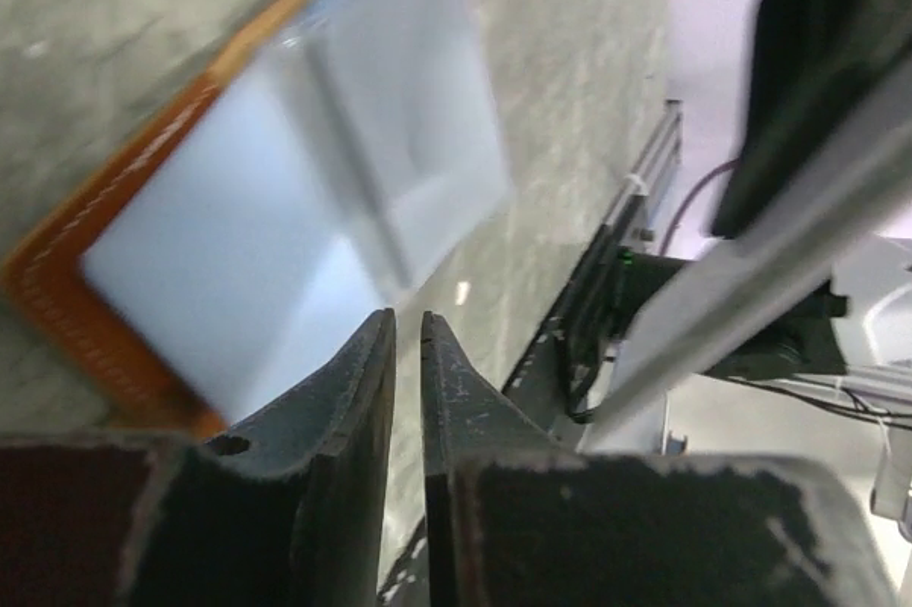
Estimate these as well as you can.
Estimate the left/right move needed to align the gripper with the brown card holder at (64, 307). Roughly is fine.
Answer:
6 centimetres to the left
